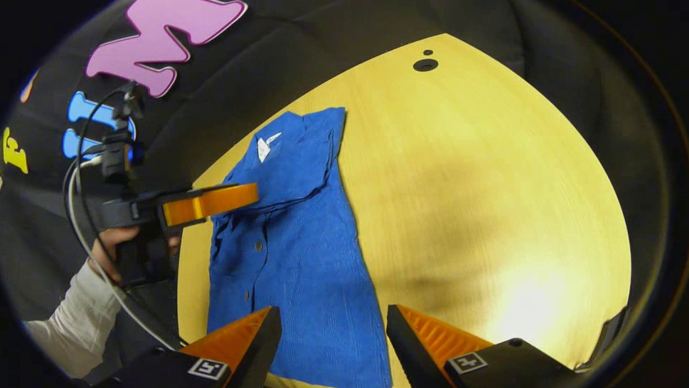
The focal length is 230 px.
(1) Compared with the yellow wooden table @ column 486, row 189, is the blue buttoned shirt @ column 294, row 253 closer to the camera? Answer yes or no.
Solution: no
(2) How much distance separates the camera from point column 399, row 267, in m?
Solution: It's about 0.254 m away.
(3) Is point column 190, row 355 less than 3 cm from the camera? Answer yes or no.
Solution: no
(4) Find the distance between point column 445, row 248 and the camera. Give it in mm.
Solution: Around 235 mm.
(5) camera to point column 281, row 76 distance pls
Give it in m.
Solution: Depth: 0.478 m.
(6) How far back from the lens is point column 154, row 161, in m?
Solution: Looks like 0.598 m.
